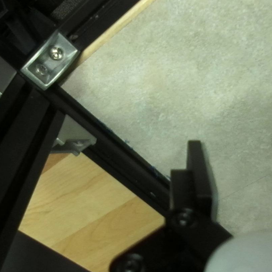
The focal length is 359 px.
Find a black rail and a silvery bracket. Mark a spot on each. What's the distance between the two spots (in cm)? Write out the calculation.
Black rail: pixel (116, 149), depth ≈ 26.7 cm
Silvery bracket: pixel (50, 60), depth ≈ 22.9 cm
Gap in the image plane ≈ 6.9 cm
Depth gap = 26.7 - 22.9 = 3.8 cm
Distance = √(gap in the image plane² + depth gap²) = √(6.9² + 3.8²) = 7.9 cm
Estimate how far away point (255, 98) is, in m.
0.254
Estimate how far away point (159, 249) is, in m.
0.103
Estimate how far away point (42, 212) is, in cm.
33.4
